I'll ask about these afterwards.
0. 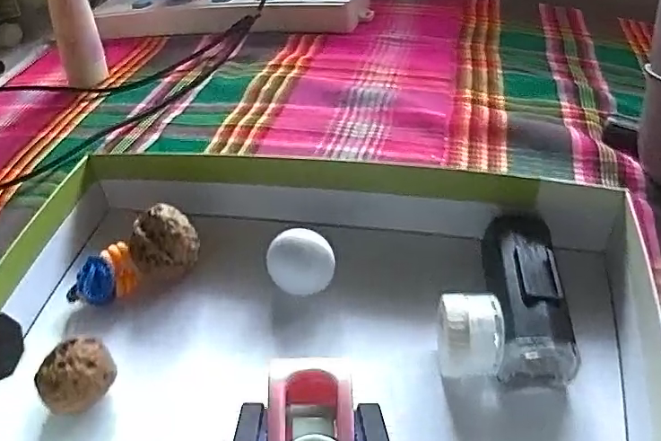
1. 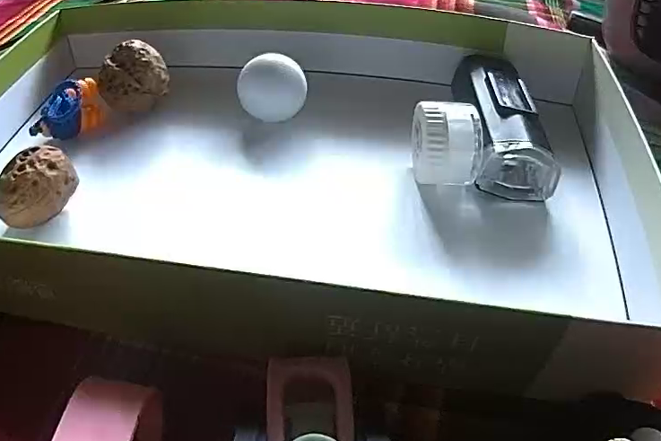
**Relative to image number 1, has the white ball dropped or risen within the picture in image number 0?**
dropped

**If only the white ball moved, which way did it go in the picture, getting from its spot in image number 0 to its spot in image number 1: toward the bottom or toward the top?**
toward the top

